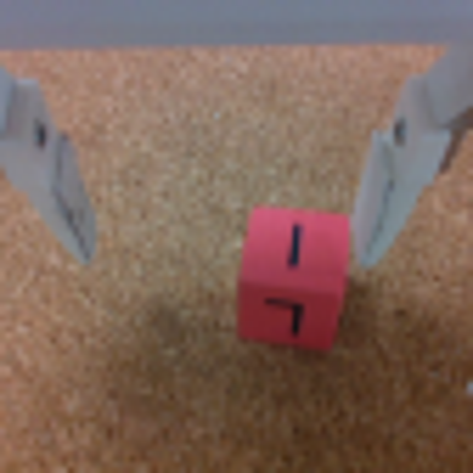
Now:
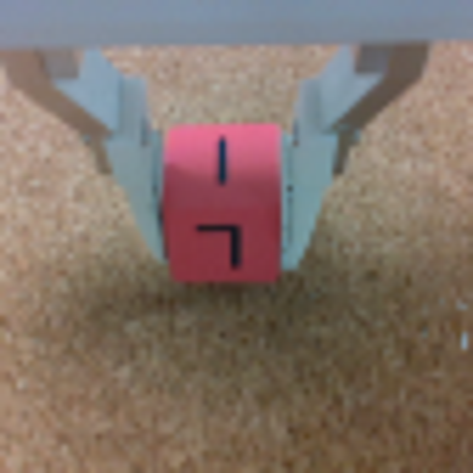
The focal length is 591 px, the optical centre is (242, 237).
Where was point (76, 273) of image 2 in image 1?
[152, 261]
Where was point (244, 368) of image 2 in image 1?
[271, 371]
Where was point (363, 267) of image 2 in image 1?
[395, 304]
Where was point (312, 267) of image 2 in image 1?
[350, 295]
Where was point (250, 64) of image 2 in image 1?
[341, 94]
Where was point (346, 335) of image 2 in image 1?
[364, 361]
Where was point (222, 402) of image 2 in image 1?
[246, 395]
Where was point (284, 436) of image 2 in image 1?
[291, 434]
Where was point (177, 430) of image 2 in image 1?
[206, 409]
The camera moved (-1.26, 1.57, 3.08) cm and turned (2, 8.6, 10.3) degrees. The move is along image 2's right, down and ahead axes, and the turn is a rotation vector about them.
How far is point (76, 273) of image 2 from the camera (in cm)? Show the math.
In image 1: (152, 261)
Lens distortion: small
Without the rotation = (152, 261) rotated by (-2, -8.6, -10.3) degrees = (66, 307)
Shift in y = 307 − 273 = 34 px
Pixels from centre = 307 − 237 = 70 px
Depth = (focal length × move down − pixels from centre × move ahead) ÷ shift = (591 × 1.57 − 70 × 3.08) ÷ 34 = (927.87 − 215.6) ÷ 34 = 712.27 ÷ 34 = 20.9 cm
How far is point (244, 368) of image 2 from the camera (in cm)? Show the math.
In image 1: (271, 371)
Lens distortion: small
Without the rotation = (271, 371) rotated by (-2, -8.6, -10.3) degrees = (208, 393)
Shift in x = 208 − 244 = -36 px
Pixels from centre = 208 − 242 = -34 px
Depth = (focal length × move right − pixels from centre × move ahead) ÷ shift = (591 × (-1.26) − (-34) × 3.08) ÷ (-36) = (-744.66 − (-104.72)) ÷ (-36) = -639.94 ÷ (-36) = 17.8 cm
